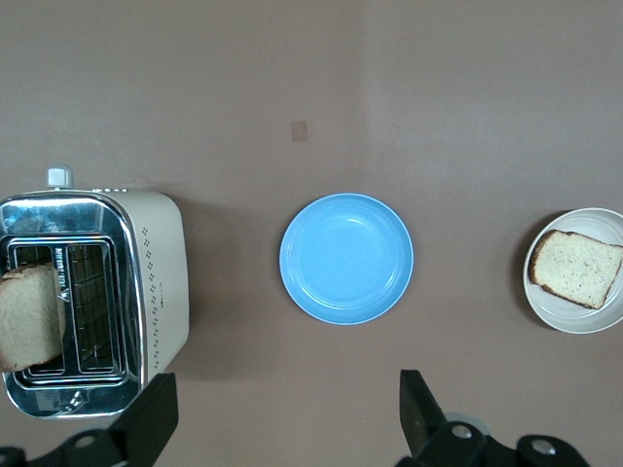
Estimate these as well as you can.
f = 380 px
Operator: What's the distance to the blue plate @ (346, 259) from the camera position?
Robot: Approximately 0.575 m.
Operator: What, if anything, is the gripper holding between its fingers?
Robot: Nothing.
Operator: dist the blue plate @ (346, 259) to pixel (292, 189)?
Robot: Approximately 0.133 m.
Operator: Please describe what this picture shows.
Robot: The picture shows a toaster, plates and slices of bread on a plain surface, with parts of a dark gripper visible at the bottom edge.
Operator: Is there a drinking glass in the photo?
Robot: No, there is no drinking glass in view.
